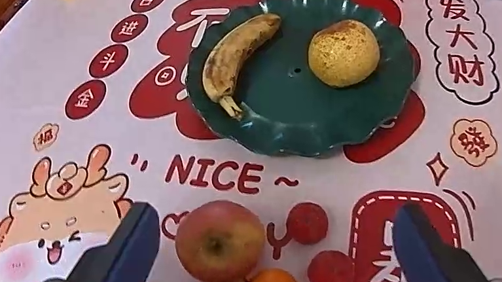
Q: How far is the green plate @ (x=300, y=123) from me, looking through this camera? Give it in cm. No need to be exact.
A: 37 centimeters.
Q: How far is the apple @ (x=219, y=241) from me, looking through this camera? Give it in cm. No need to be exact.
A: 26 centimeters.
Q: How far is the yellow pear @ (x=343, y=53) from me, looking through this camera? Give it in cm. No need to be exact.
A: 36 centimeters.
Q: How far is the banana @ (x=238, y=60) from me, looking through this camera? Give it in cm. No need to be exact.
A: 41 centimeters.
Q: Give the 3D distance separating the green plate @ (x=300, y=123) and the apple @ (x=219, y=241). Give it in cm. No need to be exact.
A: 15 centimeters.
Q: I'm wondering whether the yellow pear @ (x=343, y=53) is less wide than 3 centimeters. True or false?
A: False.
